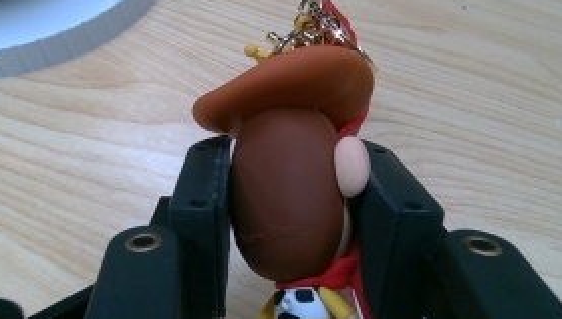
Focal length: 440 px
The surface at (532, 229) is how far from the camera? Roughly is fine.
It's 16 cm away.

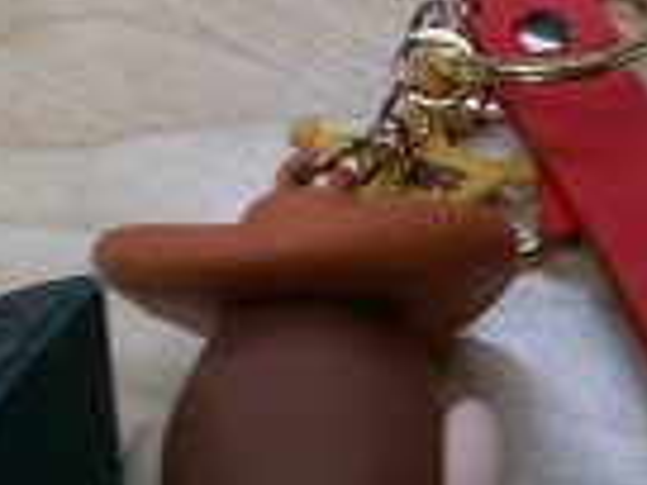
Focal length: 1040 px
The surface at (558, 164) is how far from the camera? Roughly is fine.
It's 12 cm away.

